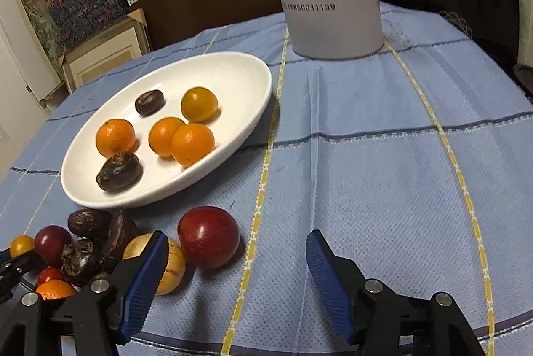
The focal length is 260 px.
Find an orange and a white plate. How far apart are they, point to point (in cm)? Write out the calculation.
Orange: at (193, 141), depth ≈ 19.7 cm
White plate: at (237, 78), depth ≈ 29.7 cm
Difference in the image plane ≈ 9.3 cm
Depth difference = 29.7 - 19.7 = 10.0 cm
Straight-line distance = √(difference in the image plane² + depth difference²) = √(9.3² + 10.0²) = 13.7 cm
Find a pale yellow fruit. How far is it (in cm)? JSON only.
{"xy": [174, 272], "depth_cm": 14.0}
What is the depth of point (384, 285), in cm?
7.3
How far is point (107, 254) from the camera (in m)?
0.156
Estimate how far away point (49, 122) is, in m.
0.518
